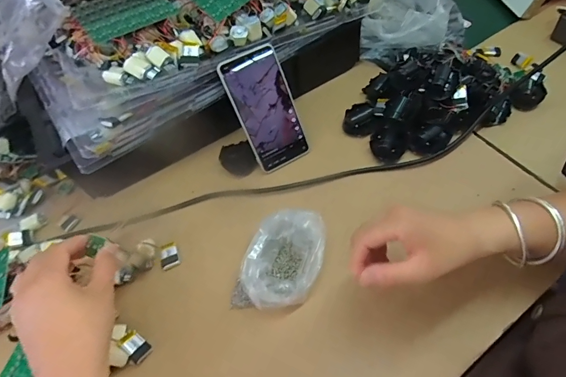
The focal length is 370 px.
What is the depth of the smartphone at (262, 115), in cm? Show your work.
Opposite edges: (242, 53), (289, 162)
True size across the line of sight ≈ 16.4 cm
Size in the image = √((289 − 242)² + (162 − 53)²) = 119 px
Distance = focal length × true size / size in the image = 370 × 16.4 / 119 = 51.0 cm
